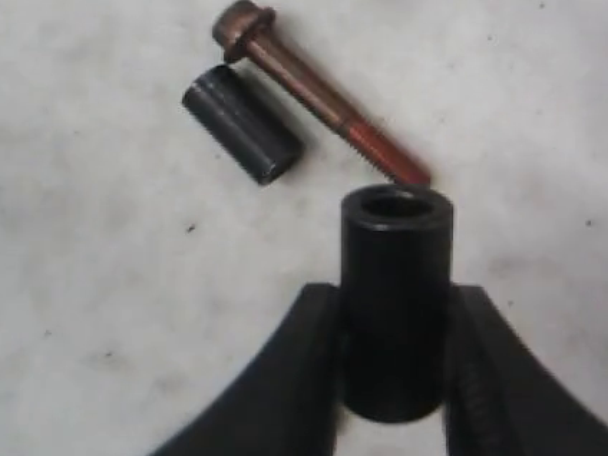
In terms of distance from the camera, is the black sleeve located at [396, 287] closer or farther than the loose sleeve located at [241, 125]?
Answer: closer
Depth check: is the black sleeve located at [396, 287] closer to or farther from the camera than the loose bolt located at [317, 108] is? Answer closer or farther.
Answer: closer
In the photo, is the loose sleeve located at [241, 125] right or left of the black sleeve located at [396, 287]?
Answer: left
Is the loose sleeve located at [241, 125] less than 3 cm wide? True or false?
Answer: True
